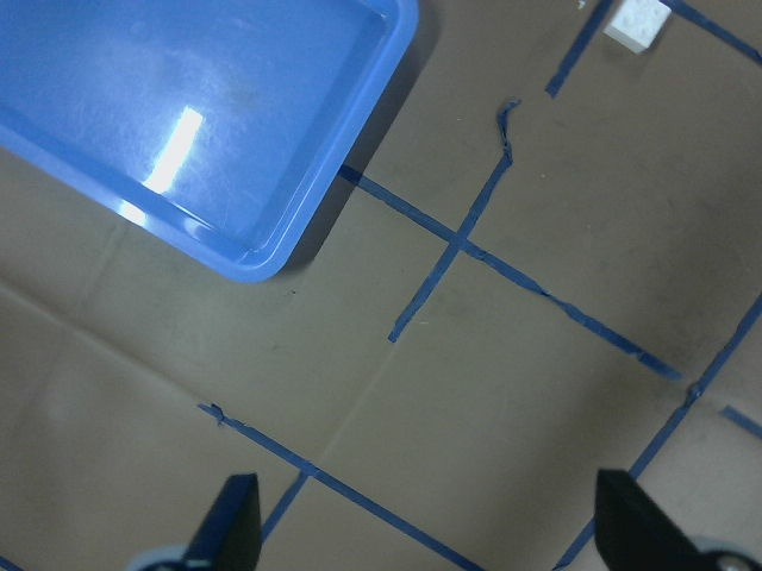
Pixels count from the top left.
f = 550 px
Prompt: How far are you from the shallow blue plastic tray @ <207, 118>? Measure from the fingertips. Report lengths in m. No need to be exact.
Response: 0.38 m

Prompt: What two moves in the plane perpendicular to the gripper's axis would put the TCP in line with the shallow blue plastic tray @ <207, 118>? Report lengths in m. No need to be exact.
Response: left by 0.16 m; up by 0.16 m

